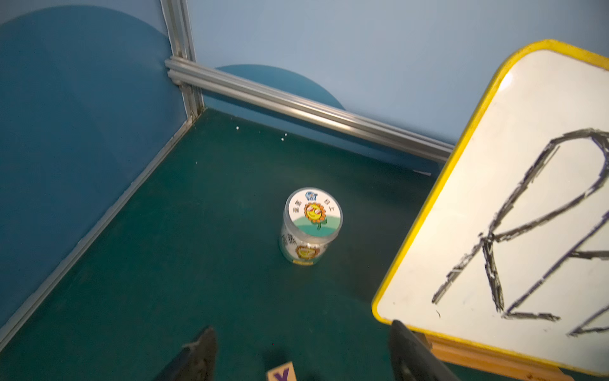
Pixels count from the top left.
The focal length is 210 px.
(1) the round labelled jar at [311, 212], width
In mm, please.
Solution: 75
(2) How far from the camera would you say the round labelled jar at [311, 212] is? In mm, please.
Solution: 290
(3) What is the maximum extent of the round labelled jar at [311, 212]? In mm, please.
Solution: 111
